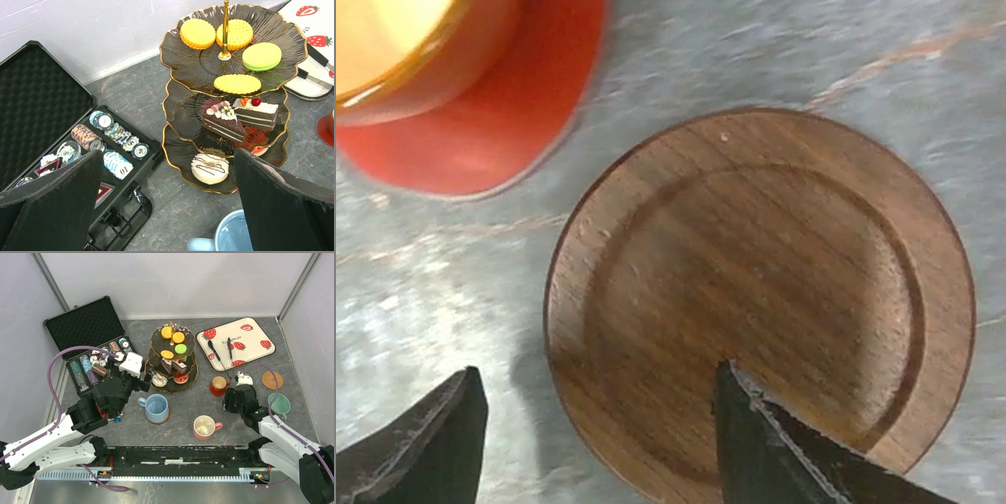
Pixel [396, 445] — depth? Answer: Somewhere near 9.6 cm.
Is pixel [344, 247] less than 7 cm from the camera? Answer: Nope.
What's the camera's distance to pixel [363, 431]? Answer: Approximately 16.5 cm.
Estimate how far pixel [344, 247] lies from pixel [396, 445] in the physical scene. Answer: 8.3 cm or so.
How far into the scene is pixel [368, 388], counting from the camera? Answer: Looks like 16.5 cm.
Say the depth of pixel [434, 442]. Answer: 10.0 cm, roughly.
